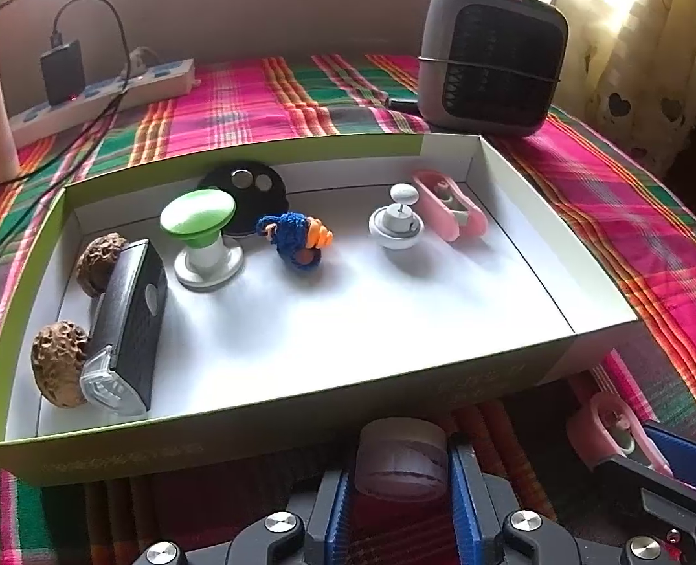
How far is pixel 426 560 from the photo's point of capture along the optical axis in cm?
9.7

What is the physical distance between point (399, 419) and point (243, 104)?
323mm

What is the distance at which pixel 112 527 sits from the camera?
0.10m

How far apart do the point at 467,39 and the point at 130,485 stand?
0.33 m

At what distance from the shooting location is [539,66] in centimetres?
26.0

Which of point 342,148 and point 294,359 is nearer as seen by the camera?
point 294,359

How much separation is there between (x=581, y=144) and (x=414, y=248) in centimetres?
29.1

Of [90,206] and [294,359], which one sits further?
[90,206]

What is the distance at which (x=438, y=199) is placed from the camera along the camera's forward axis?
0.19 meters

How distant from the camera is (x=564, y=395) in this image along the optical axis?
140 millimetres

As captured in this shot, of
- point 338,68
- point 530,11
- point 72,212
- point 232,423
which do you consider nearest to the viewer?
point 232,423

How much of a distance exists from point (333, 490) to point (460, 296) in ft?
0.37

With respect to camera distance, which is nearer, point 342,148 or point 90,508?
point 90,508

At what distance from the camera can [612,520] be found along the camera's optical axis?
0.10 metres

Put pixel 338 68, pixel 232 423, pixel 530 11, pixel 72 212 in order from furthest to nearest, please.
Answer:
1. pixel 338 68
2. pixel 530 11
3. pixel 72 212
4. pixel 232 423

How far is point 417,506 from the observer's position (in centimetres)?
11.0

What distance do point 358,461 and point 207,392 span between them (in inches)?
2.51

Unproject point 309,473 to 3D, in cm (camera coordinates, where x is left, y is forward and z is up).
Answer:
(1.4, 11.7, -6.0)

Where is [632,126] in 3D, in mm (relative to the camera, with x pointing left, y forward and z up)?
(-537, 598, 336)

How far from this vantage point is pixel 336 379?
14.1cm

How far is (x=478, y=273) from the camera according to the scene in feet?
0.61

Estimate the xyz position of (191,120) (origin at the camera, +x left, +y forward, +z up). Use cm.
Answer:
(13.5, 30.2, 14.0)
